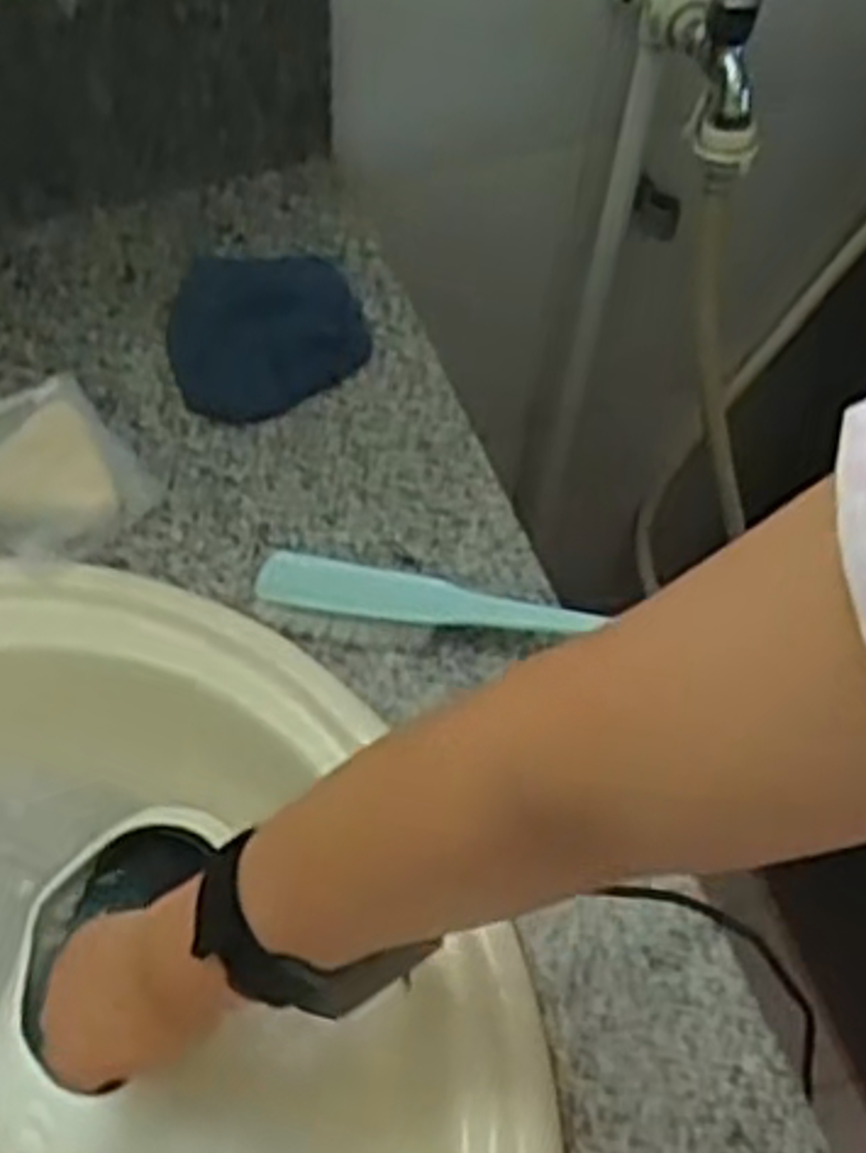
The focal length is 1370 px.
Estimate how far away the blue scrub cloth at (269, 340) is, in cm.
81.5
